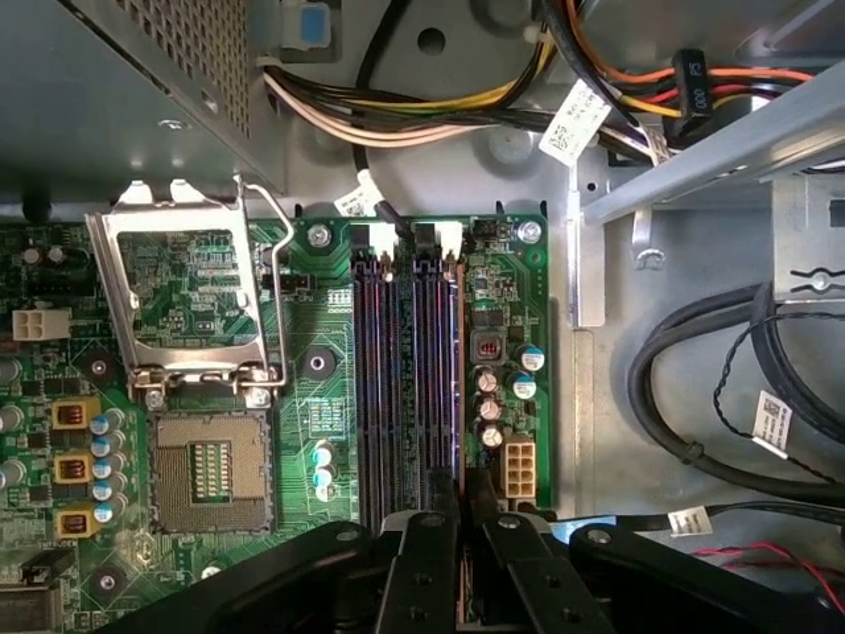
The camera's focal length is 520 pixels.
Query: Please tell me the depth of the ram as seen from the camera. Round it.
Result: 17cm.
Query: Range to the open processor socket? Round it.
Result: 18cm.
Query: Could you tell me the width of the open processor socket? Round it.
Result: 4cm.
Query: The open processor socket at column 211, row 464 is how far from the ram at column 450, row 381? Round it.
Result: 9cm.
